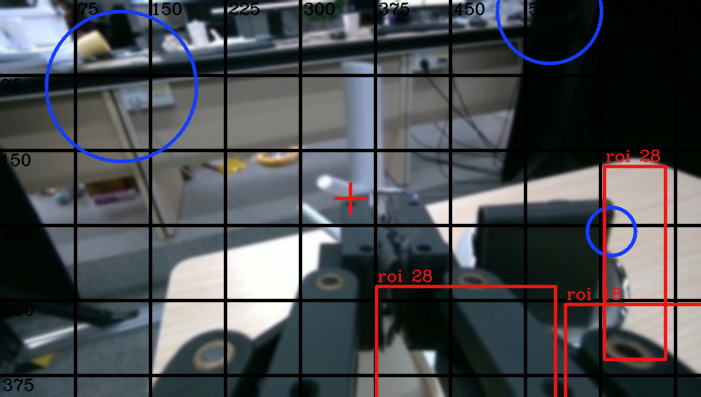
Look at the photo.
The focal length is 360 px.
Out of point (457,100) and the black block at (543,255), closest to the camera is the black block at (543,255).
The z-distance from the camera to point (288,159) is 2.3m.
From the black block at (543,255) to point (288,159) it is 2.1m.
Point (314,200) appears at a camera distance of 1.9m.
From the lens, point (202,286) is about 0.4m away.
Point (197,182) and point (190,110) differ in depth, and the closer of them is point (190,110).
